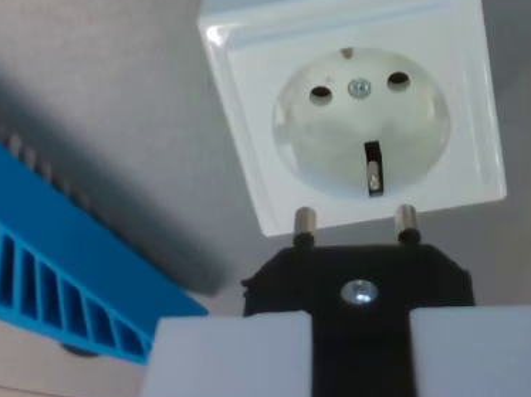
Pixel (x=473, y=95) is 5.0cm above the table.
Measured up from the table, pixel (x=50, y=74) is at 0.0cm.
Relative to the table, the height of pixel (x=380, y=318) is 13.0cm.
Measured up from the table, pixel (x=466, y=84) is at 5.0cm.
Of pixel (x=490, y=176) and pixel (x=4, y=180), pixel (x=490, y=176) is higher.
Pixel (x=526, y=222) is 0.0cm above the table.
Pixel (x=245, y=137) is 5.0cm above the table.
